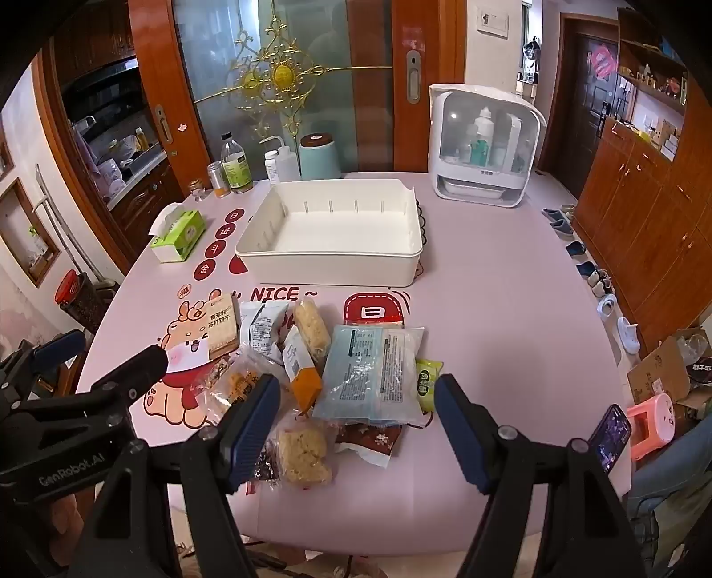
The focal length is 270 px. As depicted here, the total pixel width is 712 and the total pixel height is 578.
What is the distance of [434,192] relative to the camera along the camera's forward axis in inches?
26.14

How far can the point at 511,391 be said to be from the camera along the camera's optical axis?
1.123 ft

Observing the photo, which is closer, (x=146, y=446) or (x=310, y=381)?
(x=146, y=446)

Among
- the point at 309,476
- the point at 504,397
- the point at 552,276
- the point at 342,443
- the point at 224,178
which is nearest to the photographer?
the point at 309,476

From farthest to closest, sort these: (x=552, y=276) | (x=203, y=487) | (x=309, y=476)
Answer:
(x=552, y=276)
(x=309, y=476)
(x=203, y=487)

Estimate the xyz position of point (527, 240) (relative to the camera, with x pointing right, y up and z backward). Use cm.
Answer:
(40.5, 15.5, -53.9)

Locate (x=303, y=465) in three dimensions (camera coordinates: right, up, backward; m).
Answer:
(-0.063, -0.190, -0.281)

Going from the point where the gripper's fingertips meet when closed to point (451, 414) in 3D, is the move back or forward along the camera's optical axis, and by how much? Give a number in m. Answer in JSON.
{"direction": "back", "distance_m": 0.030}

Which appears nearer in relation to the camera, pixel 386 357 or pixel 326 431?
pixel 326 431

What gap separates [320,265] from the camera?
0.435 m

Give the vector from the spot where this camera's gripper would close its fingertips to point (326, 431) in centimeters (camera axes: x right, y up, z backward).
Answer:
(-3.9, -12.1, -18.4)

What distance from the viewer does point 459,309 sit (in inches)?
17.22

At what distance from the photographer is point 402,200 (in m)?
0.574

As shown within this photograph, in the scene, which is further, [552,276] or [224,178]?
[224,178]

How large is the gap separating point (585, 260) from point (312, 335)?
2.122 m

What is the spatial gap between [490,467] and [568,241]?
2324 mm

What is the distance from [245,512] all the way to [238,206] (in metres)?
0.728

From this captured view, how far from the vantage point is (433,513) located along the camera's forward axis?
0.255 meters

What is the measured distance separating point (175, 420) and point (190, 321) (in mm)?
195

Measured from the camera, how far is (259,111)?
0.622m

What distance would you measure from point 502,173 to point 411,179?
0.272m

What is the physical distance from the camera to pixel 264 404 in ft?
0.337

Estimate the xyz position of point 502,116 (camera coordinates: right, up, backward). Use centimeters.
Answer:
(33.8, 44.1, -45.1)

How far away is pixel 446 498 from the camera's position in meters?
0.265

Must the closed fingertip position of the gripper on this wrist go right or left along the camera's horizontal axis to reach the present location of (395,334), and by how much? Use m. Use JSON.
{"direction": "right", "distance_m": 0.052}

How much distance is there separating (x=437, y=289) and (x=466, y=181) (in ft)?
1.056

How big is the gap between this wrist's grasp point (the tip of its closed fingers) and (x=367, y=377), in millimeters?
202
